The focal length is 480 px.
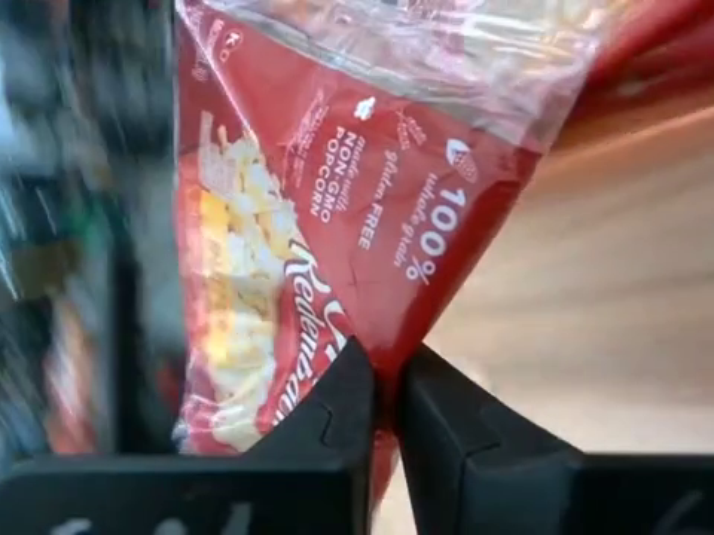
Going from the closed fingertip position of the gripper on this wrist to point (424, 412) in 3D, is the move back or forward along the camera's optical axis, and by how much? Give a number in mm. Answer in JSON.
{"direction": "back", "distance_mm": 31}

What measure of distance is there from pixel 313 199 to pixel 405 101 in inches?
1.16

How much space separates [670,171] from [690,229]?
27 mm

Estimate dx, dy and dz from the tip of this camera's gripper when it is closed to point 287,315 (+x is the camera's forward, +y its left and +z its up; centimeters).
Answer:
(1.7, 2.5, 0.6)

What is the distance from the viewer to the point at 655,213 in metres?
0.22

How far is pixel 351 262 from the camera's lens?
0.10 meters

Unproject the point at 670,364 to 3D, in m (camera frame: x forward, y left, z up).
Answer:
(0.211, -0.136, -0.042)

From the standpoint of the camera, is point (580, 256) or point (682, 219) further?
point (580, 256)

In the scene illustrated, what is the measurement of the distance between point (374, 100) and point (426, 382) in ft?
0.17

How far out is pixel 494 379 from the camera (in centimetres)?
29.2

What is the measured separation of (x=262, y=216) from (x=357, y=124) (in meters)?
0.04

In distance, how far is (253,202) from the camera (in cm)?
12.6

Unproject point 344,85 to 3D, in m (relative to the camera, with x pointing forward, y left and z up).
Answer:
(0.096, 0.003, 0.036)

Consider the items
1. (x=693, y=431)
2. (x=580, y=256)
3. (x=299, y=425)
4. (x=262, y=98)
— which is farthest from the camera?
(x=580, y=256)

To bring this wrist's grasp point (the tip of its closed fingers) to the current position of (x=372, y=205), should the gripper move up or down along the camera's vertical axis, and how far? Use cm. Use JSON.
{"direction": "up", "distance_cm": 3.1}

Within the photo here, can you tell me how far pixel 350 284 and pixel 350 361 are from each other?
0.02m

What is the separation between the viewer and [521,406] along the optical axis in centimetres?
27.5

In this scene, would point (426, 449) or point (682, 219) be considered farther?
point (682, 219)

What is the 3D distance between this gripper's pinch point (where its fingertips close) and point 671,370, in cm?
16.6

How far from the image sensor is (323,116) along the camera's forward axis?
0.10m

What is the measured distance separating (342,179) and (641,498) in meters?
0.07

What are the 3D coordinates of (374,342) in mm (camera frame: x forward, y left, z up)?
(93, -3, -15)

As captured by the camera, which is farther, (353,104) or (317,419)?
(353,104)

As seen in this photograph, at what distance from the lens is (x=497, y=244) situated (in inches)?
11.55

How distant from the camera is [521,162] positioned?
0.08 metres

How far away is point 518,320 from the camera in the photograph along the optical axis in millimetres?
279

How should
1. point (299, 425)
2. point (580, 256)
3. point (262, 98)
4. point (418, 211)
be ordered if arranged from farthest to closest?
point (580, 256) > point (262, 98) > point (418, 211) > point (299, 425)
